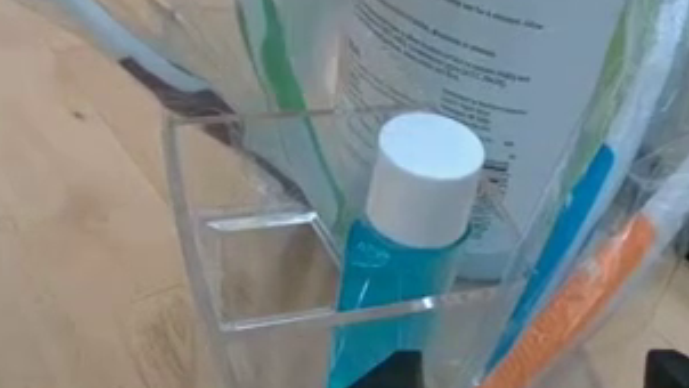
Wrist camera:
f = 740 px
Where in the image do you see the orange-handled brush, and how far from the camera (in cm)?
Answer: (562, 309), 12.8cm
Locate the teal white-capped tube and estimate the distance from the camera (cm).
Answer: (404, 249), 15.6cm
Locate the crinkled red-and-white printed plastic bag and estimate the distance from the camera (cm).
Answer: No crinkled red-and-white printed plastic bag visible.
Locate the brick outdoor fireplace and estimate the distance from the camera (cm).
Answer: No brick outdoor fireplace visible.
